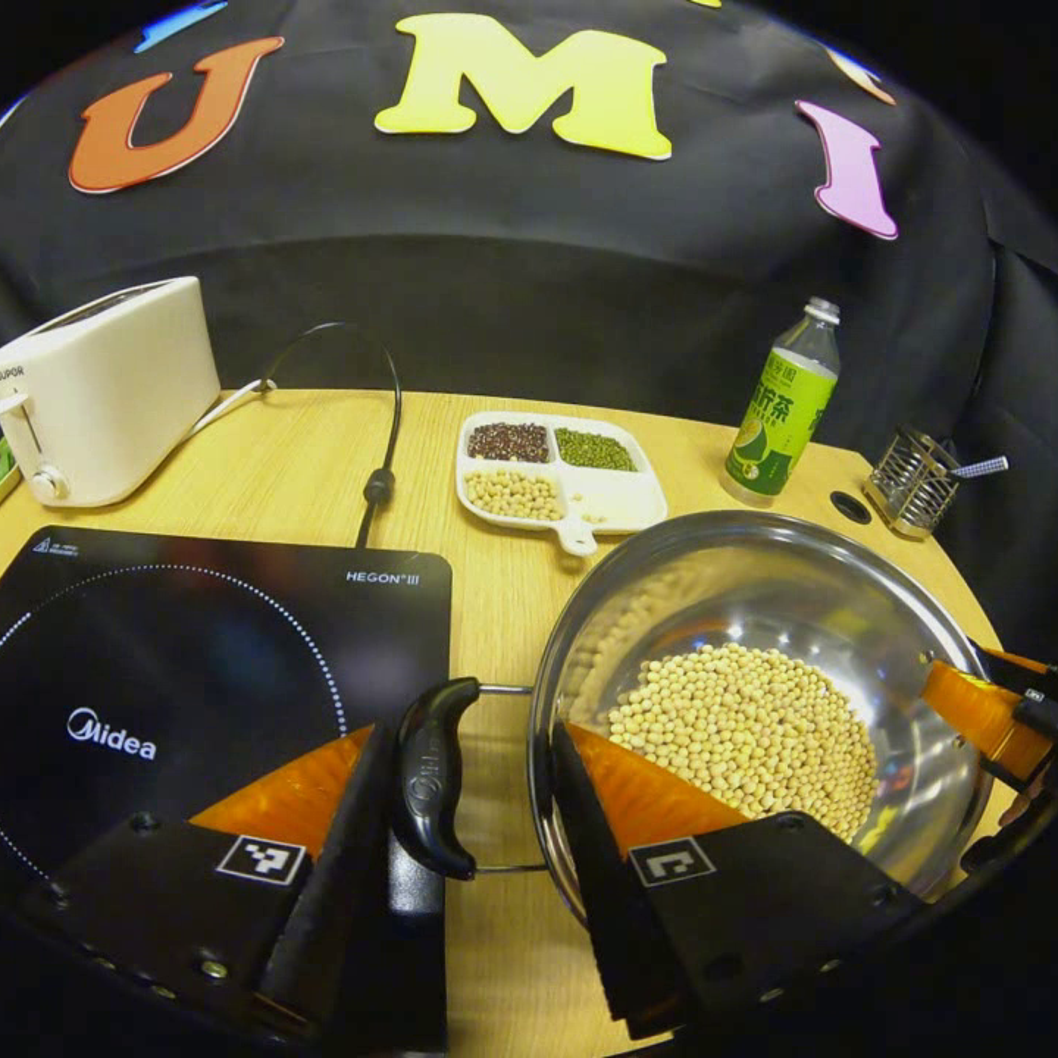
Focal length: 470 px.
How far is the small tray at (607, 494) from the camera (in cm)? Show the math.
True size ≈ 14.8 cm
Opposite edges: (456, 471), (664, 497)
Size in the image = √((664 - 456)² + (497 - 471)²) = 210 px
Distance from the camera = focal length · true size / size in the image = 470 · 14.8 / 210 = 33.1 cm
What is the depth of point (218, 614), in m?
0.181
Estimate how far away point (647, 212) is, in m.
0.383
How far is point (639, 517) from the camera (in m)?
0.294
